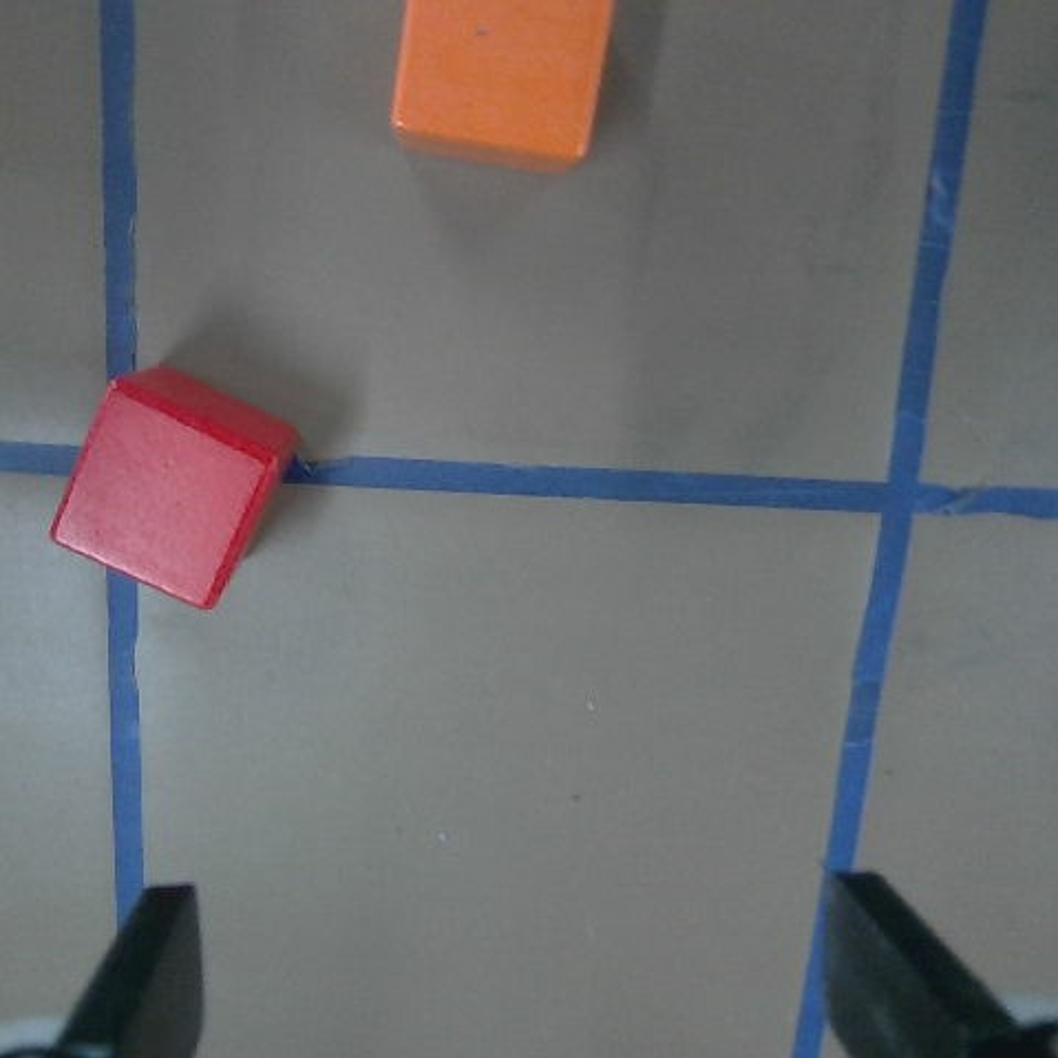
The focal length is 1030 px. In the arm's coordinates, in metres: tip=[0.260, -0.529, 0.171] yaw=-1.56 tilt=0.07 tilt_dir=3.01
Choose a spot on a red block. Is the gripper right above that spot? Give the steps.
Red block: pixel (182, 464)
Where the gripper would land: (471, 609)
Error right in the picture ≈ -0.078 m
Error up in the picture ≈ 0.055 m
Picture right, in the arm's axes = (cos(yaw), sin(yaw)) = (cos(-1.56), sin(-1.56)) = (0.011, -1.000)
Picture up, in the arm's axes = (-sin(yaw), cos(yaw)) = (1.000, 0.011)
Move = error right * picture right + error up * picture up = -0.078 * (0.011, -1.000) + 0.055 * (1.000, 0.011) = (0.054, 0.079) m
New position = tip + move = (0.260, -0.529) + (0.054, 0.079) = (0.314, -0.450) m
Distance to move = sqrt(0.054^2 + 0.079^2) = 0.096 m
Lined up (within 0.02 m)? 0.096 >= 0.02, so no
